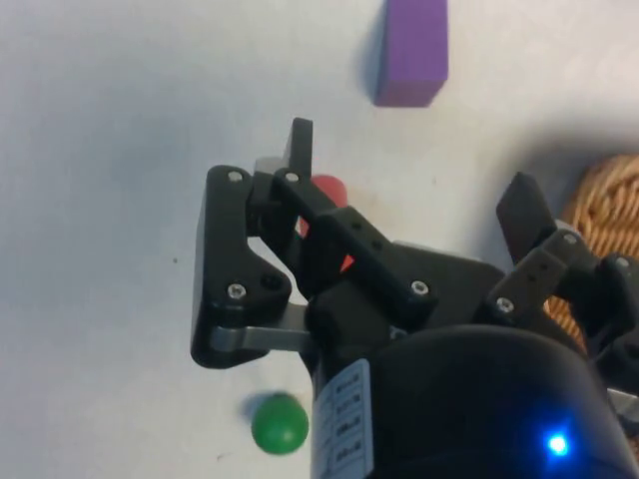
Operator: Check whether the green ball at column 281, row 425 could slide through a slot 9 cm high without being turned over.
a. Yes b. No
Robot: a.
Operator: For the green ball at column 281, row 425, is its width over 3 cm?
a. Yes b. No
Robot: a.
